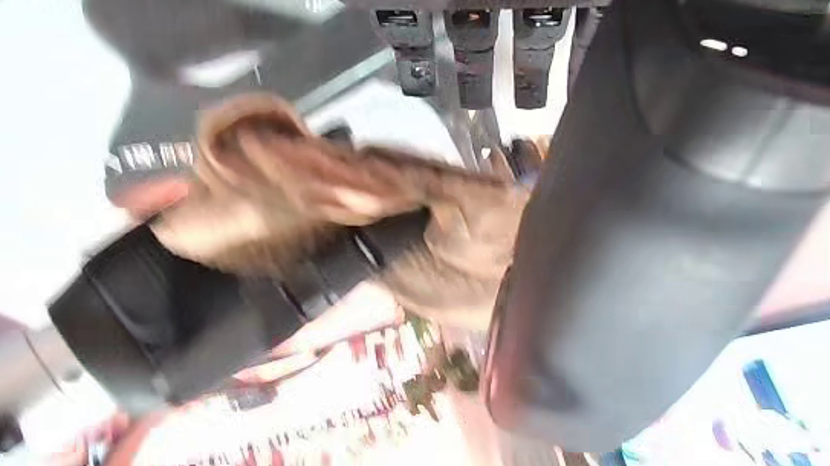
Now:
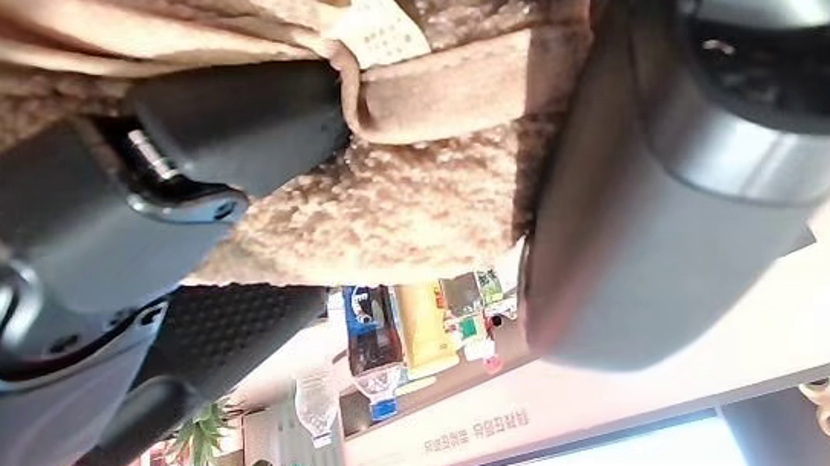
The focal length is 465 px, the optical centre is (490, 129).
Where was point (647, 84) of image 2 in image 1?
on the gripper
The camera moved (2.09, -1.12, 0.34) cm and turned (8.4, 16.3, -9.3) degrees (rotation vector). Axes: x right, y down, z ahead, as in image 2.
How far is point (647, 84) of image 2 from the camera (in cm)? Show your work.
In image 1: it moves with the camera, so can't triangulate
Depth ≈ 5.6 cm
